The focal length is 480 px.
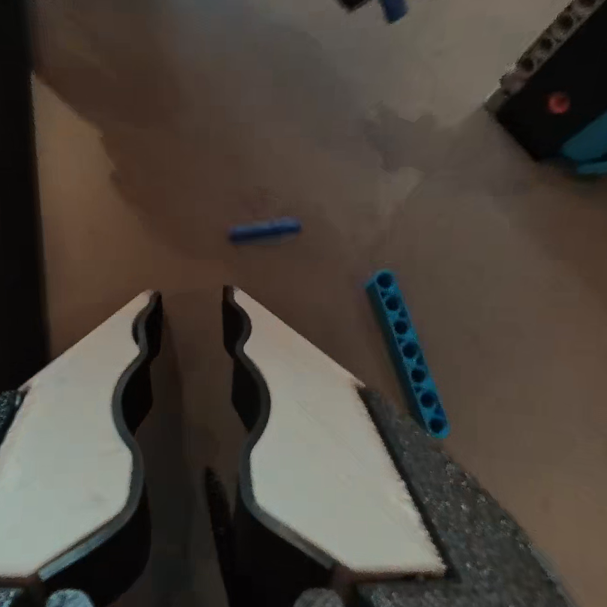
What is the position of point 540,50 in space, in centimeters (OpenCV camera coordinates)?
(7.3, -8.1, 18.9)

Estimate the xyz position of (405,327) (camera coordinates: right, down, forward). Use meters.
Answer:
(0.030, 0.009, 0.169)

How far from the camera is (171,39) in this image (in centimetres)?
18.5

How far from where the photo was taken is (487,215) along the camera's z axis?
0.650 ft

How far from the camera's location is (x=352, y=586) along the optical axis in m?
0.06

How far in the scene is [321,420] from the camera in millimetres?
88

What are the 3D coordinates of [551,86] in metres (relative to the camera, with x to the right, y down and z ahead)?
(0.079, -0.071, 0.192)

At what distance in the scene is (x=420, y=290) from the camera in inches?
7.13

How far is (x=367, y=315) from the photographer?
0.17 meters

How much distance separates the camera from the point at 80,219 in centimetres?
15.3

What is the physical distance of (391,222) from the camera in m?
0.19

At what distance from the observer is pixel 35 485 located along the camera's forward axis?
0.213 ft
